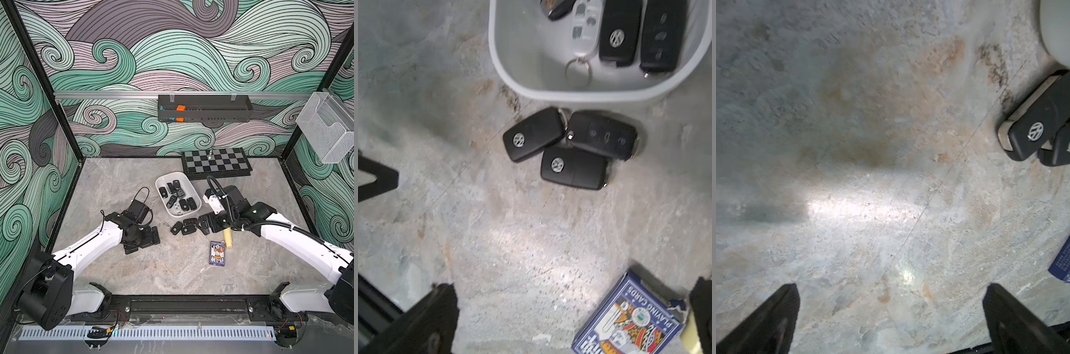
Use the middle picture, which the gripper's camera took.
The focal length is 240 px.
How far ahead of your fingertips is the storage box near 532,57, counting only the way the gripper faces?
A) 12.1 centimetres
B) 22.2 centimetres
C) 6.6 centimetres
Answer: B)
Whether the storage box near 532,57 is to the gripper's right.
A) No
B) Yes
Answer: A)
